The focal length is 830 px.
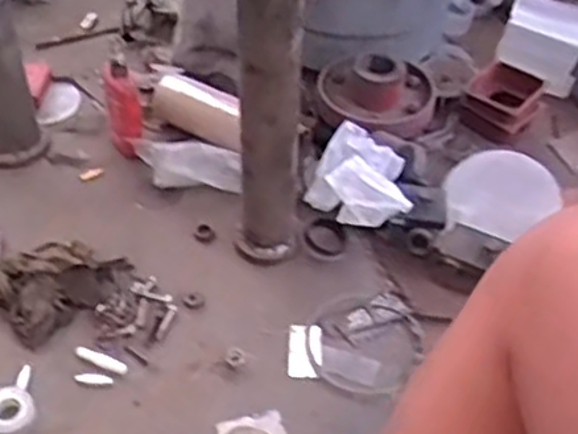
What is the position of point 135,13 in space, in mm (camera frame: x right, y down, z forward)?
(-329, -435, 1757)

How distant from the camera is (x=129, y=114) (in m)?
1.332

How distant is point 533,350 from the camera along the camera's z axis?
1.858 ft

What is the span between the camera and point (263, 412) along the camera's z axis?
1063 mm

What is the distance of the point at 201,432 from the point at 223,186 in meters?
0.419

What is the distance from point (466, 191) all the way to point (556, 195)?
0.470 feet

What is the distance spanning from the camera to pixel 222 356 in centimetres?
111.0

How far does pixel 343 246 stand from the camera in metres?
1.258

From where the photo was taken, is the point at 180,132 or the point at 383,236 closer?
the point at 383,236

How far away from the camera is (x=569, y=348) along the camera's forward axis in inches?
21.45

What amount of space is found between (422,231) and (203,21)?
0.567 m

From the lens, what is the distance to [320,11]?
1466mm

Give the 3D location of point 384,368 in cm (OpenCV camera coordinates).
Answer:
(12.7, 20.2, 112.2)

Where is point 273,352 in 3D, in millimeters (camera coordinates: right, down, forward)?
(-21, 183, 1123)

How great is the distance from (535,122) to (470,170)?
30.7cm

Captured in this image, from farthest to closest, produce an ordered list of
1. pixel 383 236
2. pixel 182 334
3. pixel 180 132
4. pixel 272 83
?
1. pixel 180 132
2. pixel 383 236
3. pixel 182 334
4. pixel 272 83

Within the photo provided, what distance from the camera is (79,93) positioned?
1.535 meters

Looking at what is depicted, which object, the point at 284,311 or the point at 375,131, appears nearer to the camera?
the point at 284,311

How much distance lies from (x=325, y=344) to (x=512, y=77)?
709mm

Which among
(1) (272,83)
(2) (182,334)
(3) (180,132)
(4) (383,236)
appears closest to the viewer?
(1) (272,83)

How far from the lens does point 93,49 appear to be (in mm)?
1641

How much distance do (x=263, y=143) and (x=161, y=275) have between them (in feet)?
0.866

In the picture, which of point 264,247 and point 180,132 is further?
point 180,132
